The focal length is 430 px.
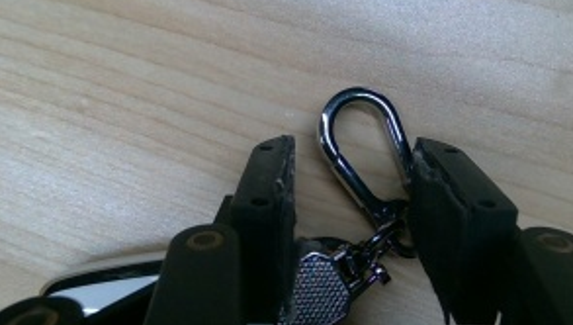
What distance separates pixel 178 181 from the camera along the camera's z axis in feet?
0.372

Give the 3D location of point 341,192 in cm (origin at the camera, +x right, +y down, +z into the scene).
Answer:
(1.5, 0.8, 11.1)

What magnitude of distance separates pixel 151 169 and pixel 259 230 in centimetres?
5.3

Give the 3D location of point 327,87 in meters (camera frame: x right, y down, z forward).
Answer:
(0.011, -0.020, 0.110)

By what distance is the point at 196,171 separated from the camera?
0.113m

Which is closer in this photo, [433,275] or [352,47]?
[433,275]

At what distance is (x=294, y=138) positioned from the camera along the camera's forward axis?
111 millimetres

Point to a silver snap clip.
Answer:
(358, 145)

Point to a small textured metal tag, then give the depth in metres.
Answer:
(315, 296), 0.085 metres

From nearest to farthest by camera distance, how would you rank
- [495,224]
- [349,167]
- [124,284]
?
1. [495,224]
2. [124,284]
3. [349,167]

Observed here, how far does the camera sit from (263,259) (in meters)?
0.073

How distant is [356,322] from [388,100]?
2.36 inches

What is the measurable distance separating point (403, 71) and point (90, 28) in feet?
0.266

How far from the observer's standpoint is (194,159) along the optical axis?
113 mm

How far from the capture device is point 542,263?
6.1 cm

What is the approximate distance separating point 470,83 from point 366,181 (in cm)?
3.7

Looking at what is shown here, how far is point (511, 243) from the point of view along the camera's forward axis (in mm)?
68

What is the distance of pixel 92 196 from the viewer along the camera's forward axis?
115mm

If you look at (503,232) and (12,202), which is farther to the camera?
(12,202)
